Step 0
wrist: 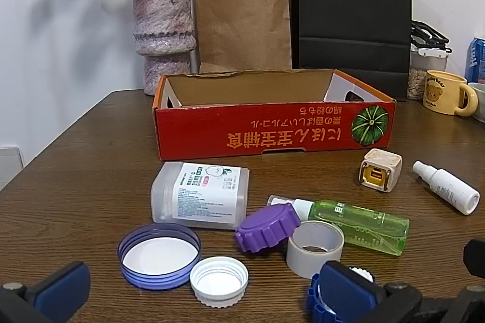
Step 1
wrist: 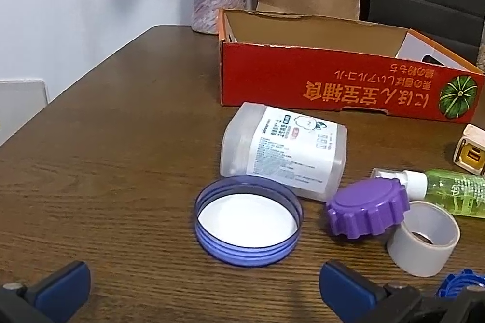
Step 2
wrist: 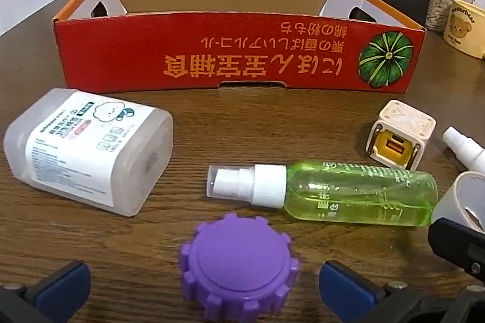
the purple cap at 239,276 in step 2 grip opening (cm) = 5.2
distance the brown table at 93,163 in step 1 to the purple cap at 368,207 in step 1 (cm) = 21.2
